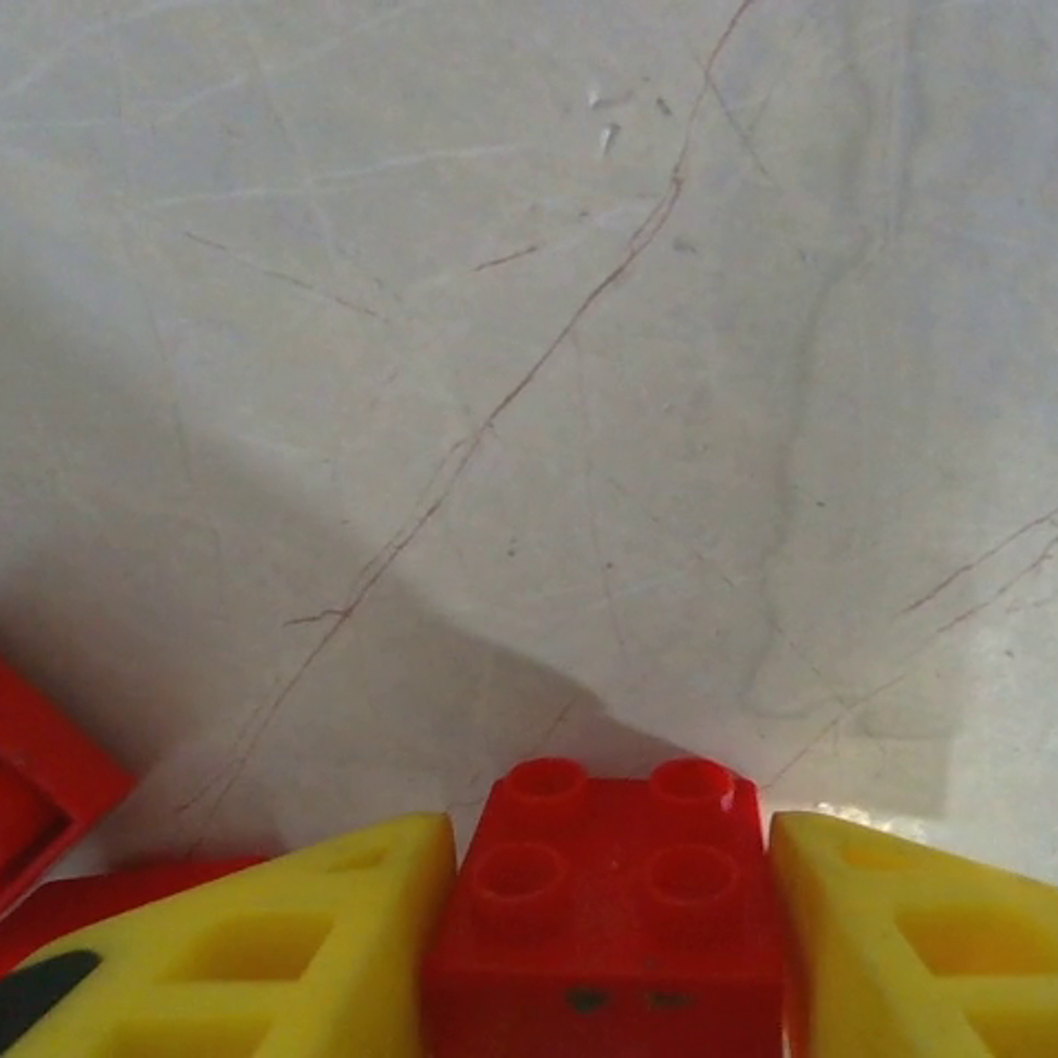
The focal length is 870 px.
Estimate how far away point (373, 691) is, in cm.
10.4
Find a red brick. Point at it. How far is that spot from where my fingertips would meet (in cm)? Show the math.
Where the fingertips would meet: pixel (609, 859), depth ≈ 9.3 cm
Red brick: pixel (611, 904), depth ≈ 8.0 cm
Forward = object depth - fingertip depth = 8.0 - 9.3 = -1.3 cm
Right of the fingertips ≈ 0.0 cm
Down from the fingertips ≈ 0.0 cm
Total distance = √(forward² + right² + down²) = √((-1.3)² + 0.0² + 0.0²) = 1.3 cm
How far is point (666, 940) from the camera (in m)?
0.075
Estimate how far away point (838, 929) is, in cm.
6.9
